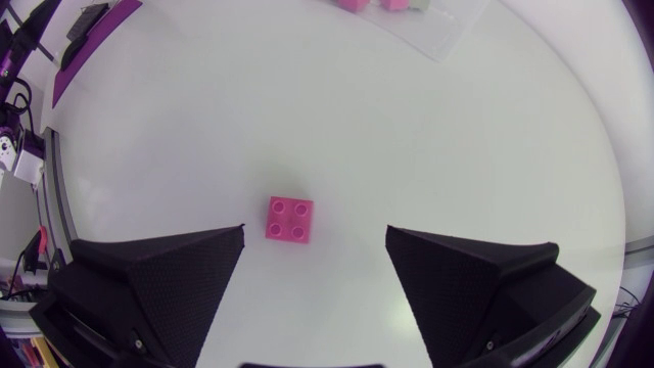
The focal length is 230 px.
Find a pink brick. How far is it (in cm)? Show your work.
Location: (289, 211)
Edge pixels: (268, 217), (310, 222)
Size in the image = sqrt((310 - 268)^2 + (222 - 217)^2) = 42 px
Actual size ≈ 3.1 cm
Depth = focal length * actual size / size in the image = 230 * 3.1 / 42 = 17.0 cm
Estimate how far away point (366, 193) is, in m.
0.185
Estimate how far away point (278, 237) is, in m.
0.160
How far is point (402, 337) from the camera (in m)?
0.149
